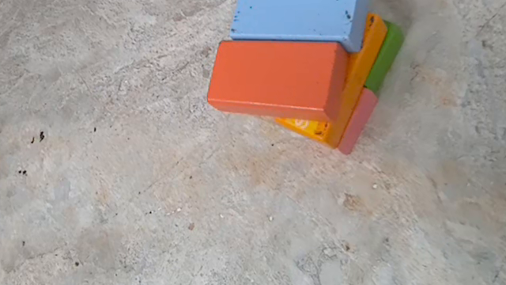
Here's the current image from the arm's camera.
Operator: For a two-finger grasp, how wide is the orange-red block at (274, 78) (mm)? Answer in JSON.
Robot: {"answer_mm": 31}
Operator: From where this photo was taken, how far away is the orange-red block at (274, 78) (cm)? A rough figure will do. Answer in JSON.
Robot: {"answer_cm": 23}
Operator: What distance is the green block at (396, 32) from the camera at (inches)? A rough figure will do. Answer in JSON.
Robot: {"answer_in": 10}
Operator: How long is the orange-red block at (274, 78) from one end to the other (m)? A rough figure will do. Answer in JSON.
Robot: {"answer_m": 0.06}
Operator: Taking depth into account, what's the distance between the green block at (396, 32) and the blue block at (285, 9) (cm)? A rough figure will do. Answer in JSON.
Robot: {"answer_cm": 5}
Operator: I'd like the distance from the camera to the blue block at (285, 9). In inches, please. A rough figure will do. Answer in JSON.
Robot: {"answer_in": 10}
